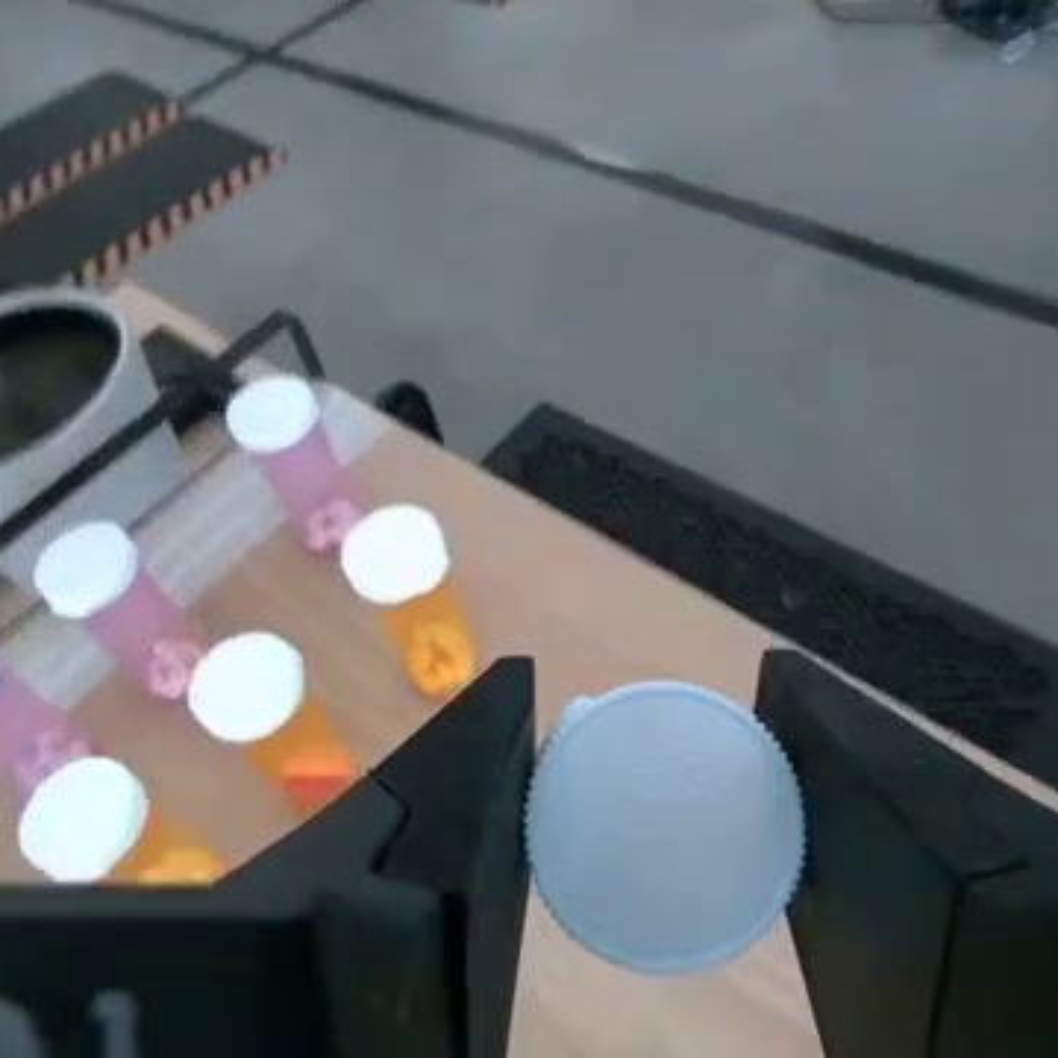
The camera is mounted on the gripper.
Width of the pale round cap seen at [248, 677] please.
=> Approx. 0.027m
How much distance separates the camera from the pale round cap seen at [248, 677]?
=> Approx. 0.226m
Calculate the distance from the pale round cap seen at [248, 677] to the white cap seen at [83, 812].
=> Approx. 0.045m
